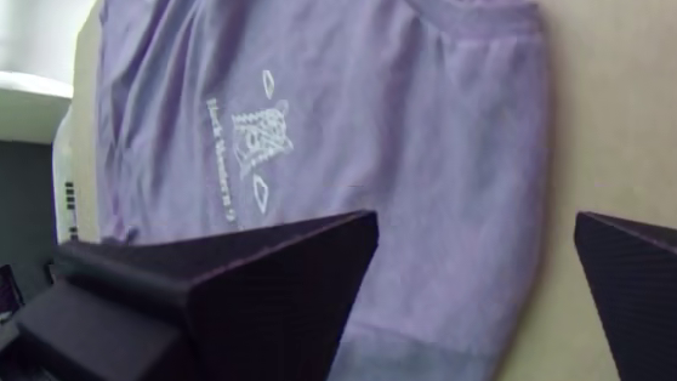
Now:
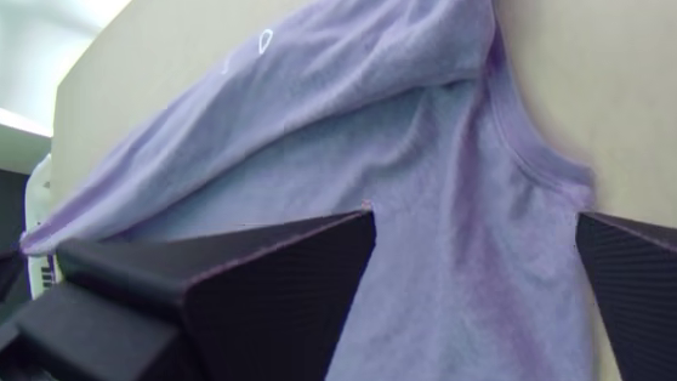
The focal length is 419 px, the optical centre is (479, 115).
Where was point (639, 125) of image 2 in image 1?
out of view
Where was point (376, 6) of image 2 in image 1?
out of view
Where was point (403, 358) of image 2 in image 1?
[396, 226]
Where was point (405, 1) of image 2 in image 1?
out of view
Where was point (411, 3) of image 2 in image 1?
out of view
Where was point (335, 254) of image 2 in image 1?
on the gripper
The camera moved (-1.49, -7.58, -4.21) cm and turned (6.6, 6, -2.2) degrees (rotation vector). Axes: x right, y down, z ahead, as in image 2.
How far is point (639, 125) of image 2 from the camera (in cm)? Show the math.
Match in image 1: out of view, so can't triangulate
Depth ≈ 21.0 cm
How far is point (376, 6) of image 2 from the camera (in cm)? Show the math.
Match in image 1: out of view, so can't triangulate
Depth ≈ 24.9 cm
